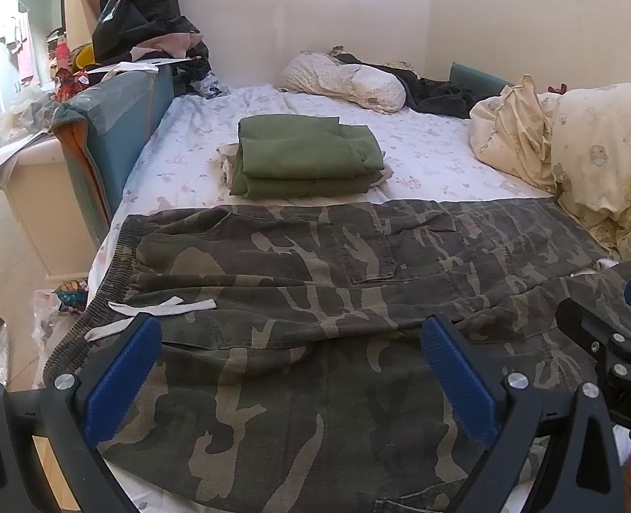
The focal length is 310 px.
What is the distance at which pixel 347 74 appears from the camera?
3.761 feet

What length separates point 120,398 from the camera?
2.81 inches

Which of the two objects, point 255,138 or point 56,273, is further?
point 56,273

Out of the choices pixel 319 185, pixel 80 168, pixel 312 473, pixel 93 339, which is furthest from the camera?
pixel 319 185

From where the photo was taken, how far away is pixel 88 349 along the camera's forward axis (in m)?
0.24

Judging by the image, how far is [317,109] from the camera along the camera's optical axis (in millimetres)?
1026

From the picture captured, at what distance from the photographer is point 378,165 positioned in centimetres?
51.2

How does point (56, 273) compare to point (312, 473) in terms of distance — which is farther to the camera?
point (56, 273)

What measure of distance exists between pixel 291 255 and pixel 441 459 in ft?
1.03

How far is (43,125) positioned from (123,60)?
15.67 inches

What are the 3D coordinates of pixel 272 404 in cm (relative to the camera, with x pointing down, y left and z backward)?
(13.5, 3.6, -25.4)

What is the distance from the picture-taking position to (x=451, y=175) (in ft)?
2.22

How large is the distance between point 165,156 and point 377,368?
58.6 cm

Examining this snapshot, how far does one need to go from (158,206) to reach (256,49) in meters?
1.26

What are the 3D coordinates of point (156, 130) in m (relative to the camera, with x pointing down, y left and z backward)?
(-0.354, 0.452, -0.739)

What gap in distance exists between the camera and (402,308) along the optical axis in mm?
348

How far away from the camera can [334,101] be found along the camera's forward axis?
3.741 ft

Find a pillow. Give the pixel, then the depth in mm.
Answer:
[344, 82], 1136 mm

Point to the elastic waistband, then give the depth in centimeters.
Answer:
[109, 286], 30.8 centimeters
